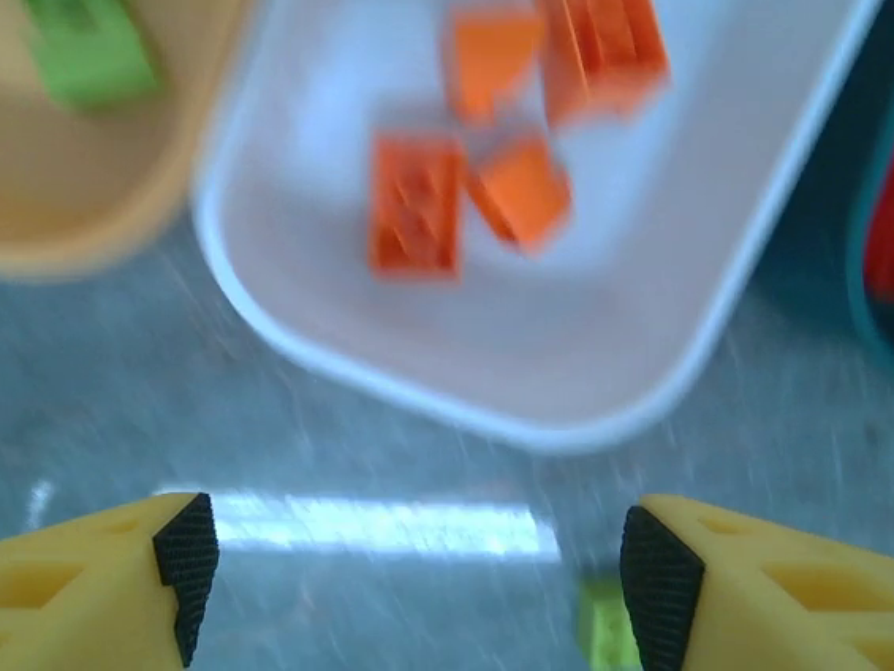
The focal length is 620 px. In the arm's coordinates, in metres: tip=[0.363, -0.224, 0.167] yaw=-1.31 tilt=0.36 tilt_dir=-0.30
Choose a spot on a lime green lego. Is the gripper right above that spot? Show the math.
Lime green lego: pixel (605, 638)
Going straight down, the gripper lands at: (361, 368)
Offset right in the image ≈ 0.103 m
Offset up in the image ≈ -0.138 m
Image right, in the arm's axes = (cos(yaw), sin(yaw)) = (cos(-1.31), sin(-1.31)) = (0.258, -0.966)
Image up, in the arm's axes = (-sin(yaw), cos(yaw)) = (0.966, 0.258)
Move = offset right × image right + offset up × image up = 0.103 × (0.258, -0.966) + (-0.138) × (0.966, 0.258) = (-0.107, -0.135) m
New position = tip + move = (0.363, -0.224) + (-0.107, -0.135) = (0.256, -0.359) m
Length of the move = √((-0.107)² + (-0.135)²) = 0.172 m
Lined up (within 0.02 m)? 0.172 ≥ 0.02, so no
